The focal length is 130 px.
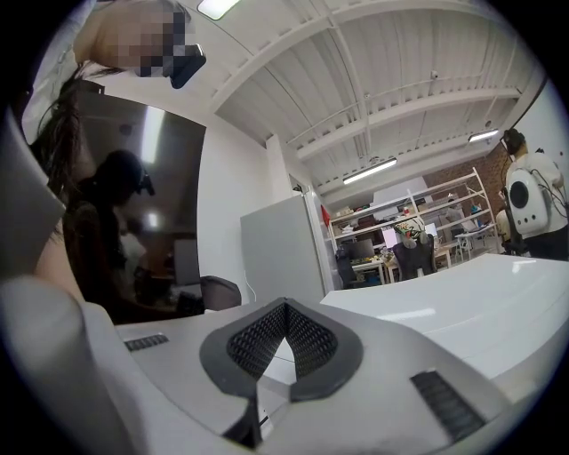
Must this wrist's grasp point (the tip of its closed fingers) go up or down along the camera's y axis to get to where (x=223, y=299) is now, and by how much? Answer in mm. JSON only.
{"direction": "down", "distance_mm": 244}

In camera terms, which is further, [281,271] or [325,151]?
[325,151]

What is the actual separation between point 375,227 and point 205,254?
3043 millimetres

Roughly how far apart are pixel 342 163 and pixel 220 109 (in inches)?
101.49

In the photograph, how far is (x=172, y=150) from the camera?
327 mm

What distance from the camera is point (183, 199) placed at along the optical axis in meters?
0.344

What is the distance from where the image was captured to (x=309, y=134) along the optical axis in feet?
6.200

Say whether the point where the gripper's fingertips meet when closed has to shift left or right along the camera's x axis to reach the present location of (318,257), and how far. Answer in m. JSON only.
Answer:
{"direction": "right", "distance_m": 0.181}

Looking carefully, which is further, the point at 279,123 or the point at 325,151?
the point at 325,151

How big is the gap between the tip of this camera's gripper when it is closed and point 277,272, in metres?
0.715

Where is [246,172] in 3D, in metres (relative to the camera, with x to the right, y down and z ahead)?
(-0.405, -0.578, 1.308)

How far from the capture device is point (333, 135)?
6.064ft

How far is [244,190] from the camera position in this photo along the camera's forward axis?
3.949ft

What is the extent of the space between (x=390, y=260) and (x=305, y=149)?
2.253 m

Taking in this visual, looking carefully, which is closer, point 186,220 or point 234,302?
point 186,220

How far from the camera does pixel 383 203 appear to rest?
2.606 meters

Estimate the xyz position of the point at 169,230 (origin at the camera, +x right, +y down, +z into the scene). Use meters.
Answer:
(-0.317, 0.006, 0.299)

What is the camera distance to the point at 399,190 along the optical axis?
3197mm

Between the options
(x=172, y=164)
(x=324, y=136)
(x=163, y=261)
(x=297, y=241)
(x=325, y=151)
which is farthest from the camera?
(x=325, y=151)

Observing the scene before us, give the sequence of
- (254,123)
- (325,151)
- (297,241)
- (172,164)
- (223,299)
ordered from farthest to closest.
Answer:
(325,151) > (254,123) > (297,241) > (223,299) > (172,164)

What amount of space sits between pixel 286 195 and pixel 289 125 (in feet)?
3.645

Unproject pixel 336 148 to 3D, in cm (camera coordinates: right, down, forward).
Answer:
(98.0, -153.4, 227.3)

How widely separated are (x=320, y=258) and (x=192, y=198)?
0.618 meters

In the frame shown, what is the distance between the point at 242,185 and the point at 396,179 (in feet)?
12.403

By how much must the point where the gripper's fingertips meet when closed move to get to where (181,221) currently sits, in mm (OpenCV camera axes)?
(-292, -72, 223)

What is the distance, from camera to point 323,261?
2.180ft

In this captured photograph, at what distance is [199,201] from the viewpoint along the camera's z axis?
810 millimetres
